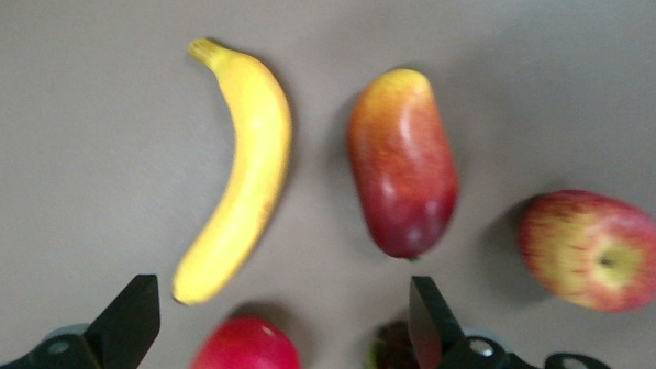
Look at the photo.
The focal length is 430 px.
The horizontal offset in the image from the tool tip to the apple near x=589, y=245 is 17 cm right.
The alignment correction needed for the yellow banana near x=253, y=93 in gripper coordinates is 3 cm left and 8 cm up.
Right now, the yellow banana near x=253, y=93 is 15 cm from the gripper tips.
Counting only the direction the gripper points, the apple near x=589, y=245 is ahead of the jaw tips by 8 cm.
